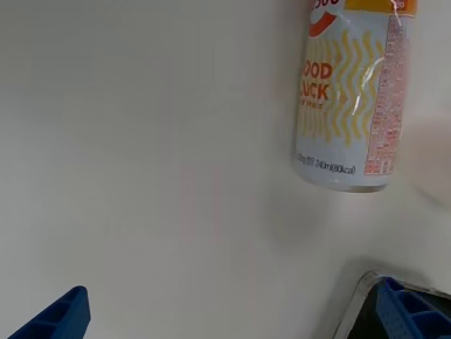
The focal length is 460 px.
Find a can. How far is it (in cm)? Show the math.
Position in the image: (360, 50)
Endpoints: (305, 38), (407, 54)
Size in the image = √((407 - 305)² + (54 - 38)²) = 103 px
Actual size ≈ 5.0 cm
Distance = focal length · actual size / size in the image = 460 · 5.0 / 103 = 22.3 cm
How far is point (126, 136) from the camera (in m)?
0.232
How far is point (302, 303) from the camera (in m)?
0.297
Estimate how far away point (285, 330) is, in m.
0.298
